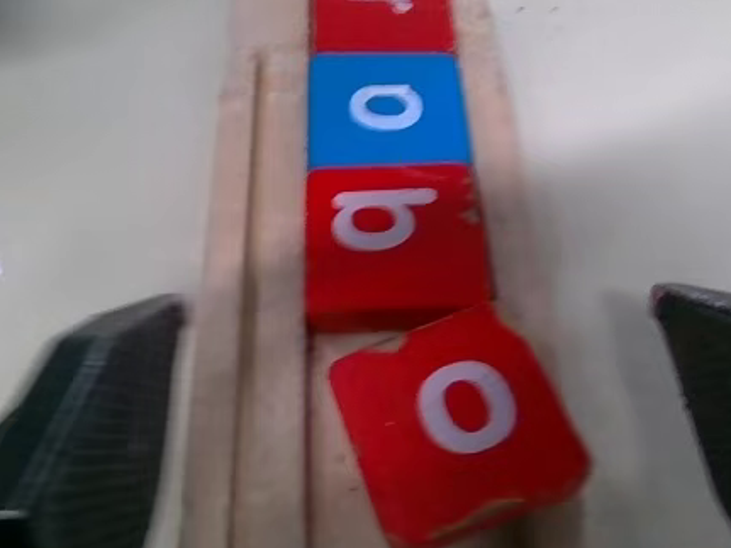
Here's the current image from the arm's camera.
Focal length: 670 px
the long pale wooden tray at pixel (245,387) z distance from camera: 10.7 cm.
farther from camera (the spot at (582,29) vs the spot at (382,209)): The spot at (582,29).
the spot at (236,313) depth from viewpoint: 11.4 cm.
the spot at (480,104) depth: 14.4 cm.
camera-to-spot at (429,401) distance: 9.7 cm.
